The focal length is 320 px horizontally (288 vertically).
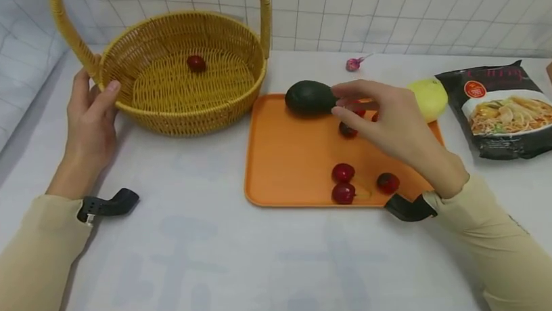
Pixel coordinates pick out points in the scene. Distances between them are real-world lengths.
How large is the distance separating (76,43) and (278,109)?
0.943 feet

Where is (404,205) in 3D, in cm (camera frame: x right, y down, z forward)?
(15.7, 6.7, 38.9)

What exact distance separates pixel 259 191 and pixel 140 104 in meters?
0.26

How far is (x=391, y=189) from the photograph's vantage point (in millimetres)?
453

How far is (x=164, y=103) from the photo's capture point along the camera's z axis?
1.795 ft

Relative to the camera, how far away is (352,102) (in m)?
0.45

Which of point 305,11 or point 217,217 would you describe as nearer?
point 217,217

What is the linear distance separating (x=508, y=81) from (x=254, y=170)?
44.2cm

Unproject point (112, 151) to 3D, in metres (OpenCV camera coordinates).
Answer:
(-0.237, -0.008, 0.499)

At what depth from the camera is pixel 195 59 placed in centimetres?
55.9

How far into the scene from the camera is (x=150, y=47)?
585 millimetres

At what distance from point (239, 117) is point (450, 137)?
0.34m

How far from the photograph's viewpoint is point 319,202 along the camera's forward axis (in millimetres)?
458

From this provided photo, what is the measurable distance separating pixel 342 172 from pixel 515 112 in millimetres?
298

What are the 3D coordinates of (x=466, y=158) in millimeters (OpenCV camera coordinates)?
(299, 6, 486)

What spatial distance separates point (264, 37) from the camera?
0.47 metres

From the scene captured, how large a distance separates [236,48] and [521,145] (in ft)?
1.69

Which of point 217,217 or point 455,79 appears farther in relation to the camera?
point 455,79

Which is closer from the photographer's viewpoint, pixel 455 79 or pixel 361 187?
pixel 361 187

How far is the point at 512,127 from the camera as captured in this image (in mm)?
465

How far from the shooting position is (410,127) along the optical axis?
0.35 meters
